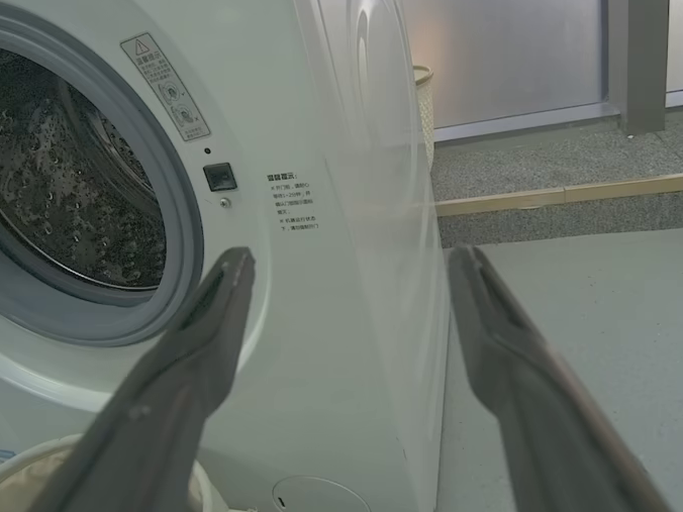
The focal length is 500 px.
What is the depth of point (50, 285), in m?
0.536
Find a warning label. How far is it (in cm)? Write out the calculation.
Location: (139, 47)
Edge pixels: (134, 37), (201, 137)
Size in the image = sqrt((201 - 134)^2 + (137 - 37)^2) = 120 px
Actual size: about 7.9 cm
Distance from the camera = focal length * actual size / size in the image = 500 * 7.9 / 120 = 32.9 cm
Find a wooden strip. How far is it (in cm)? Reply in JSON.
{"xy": [540, 197], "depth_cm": 90.3}
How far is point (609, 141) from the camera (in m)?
1.009
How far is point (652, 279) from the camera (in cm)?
78.8
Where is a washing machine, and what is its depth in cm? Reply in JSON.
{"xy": [59, 66], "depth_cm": 34.7}
